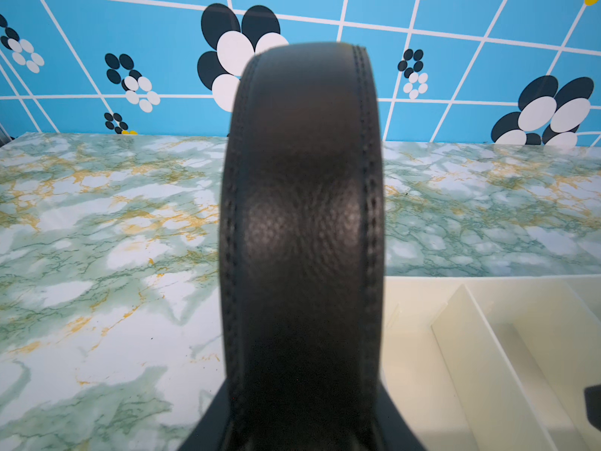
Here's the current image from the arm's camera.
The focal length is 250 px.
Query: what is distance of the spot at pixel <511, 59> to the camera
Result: Maybe 37.7cm.
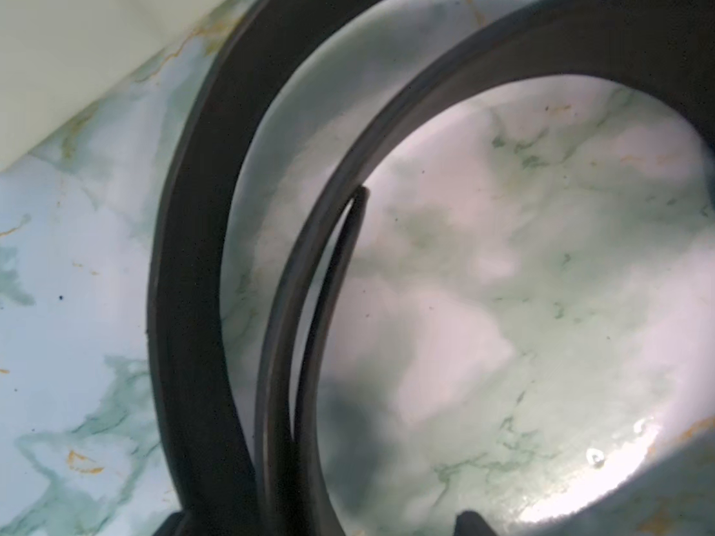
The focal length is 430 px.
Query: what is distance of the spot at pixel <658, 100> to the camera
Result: Maybe 12.9cm.
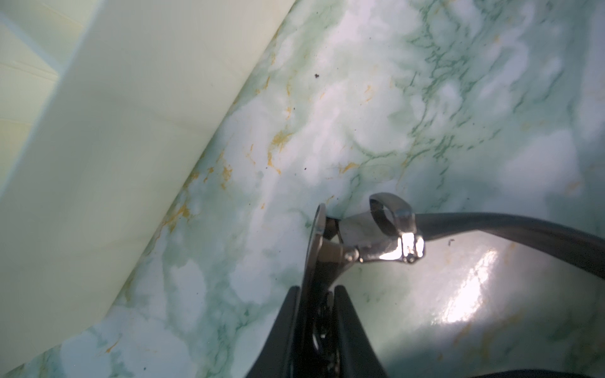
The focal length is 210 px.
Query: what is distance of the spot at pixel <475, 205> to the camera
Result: Maybe 10.3cm.
